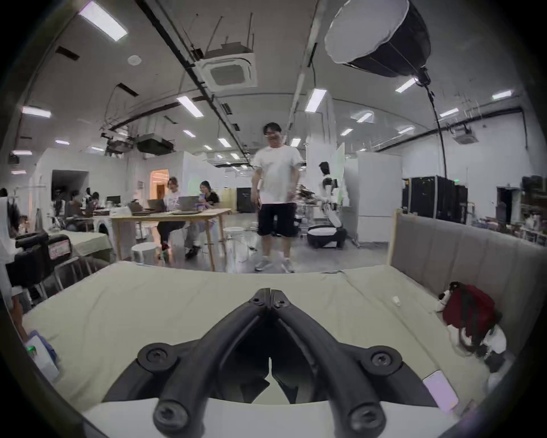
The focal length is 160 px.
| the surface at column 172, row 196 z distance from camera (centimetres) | 238 |
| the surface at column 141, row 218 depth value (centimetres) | 153 |
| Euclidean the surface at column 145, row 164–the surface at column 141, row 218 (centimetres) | 663 |
